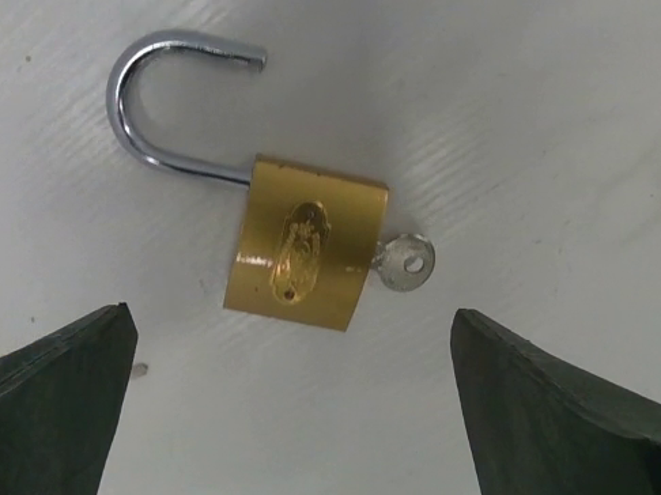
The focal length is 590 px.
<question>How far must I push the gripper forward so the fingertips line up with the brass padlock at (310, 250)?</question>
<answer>1.0 inches</answer>
